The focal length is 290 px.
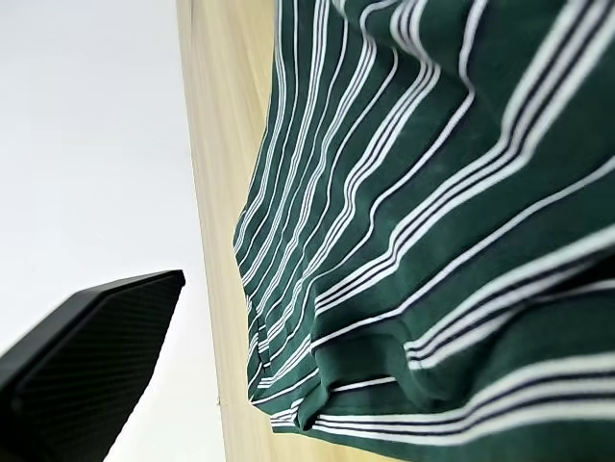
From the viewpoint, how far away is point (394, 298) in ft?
0.382

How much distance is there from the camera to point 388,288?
0.394ft

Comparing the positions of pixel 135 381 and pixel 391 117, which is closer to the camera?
pixel 135 381

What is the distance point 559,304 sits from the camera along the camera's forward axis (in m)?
0.062

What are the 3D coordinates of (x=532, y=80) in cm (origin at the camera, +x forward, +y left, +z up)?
(6.5, -5.0, 3.8)

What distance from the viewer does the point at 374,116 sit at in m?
0.126

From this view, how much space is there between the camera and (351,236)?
0.473 ft

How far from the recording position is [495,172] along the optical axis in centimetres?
7.8

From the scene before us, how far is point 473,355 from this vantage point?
0.082m

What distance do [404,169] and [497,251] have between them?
0.166 feet

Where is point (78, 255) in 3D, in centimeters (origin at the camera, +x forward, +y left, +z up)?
(62.2, 50.0, -1.1)

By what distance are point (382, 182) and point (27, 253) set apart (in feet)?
2.498

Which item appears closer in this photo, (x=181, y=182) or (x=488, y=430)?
(x=488, y=430)

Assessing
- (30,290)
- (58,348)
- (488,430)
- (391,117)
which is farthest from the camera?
(30,290)

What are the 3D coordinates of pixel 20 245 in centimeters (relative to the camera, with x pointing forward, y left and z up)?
(58.2, 58.9, 0.9)

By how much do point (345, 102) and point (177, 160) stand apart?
753 mm

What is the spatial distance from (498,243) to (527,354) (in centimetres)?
2.6

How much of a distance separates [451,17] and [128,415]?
127 mm

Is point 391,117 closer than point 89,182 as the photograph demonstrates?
Yes

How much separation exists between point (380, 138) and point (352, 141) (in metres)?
0.022

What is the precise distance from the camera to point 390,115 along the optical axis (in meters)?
0.116

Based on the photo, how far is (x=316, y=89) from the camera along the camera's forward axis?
166 millimetres

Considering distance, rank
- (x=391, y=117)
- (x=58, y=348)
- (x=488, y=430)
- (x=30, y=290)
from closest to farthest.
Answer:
1. (x=58, y=348)
2. (x=488, y=430)
3. (x=391, y=117)
4. (x=30, y=290)
